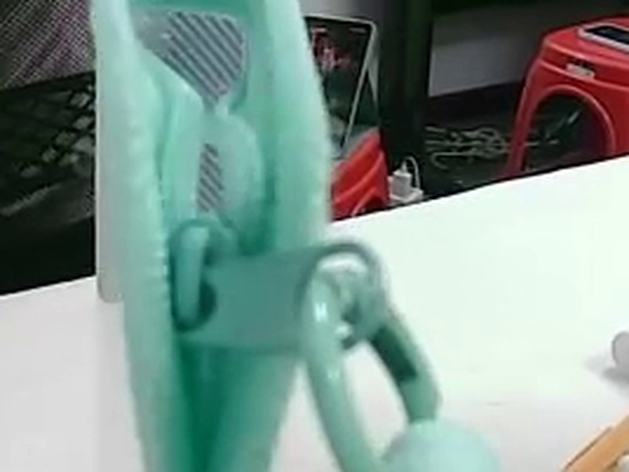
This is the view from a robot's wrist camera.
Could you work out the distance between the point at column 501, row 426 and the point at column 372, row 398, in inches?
2.0 in
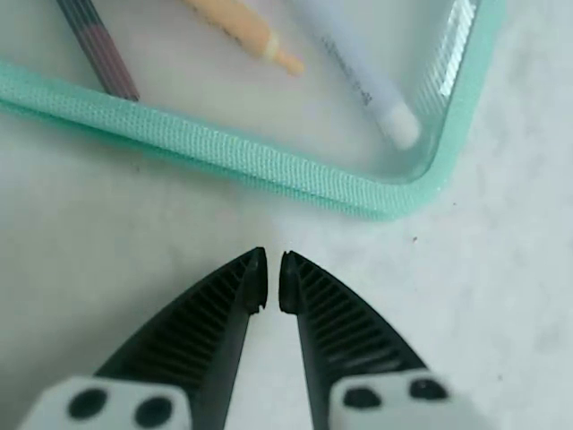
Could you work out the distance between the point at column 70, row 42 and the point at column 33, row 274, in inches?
3.4 in
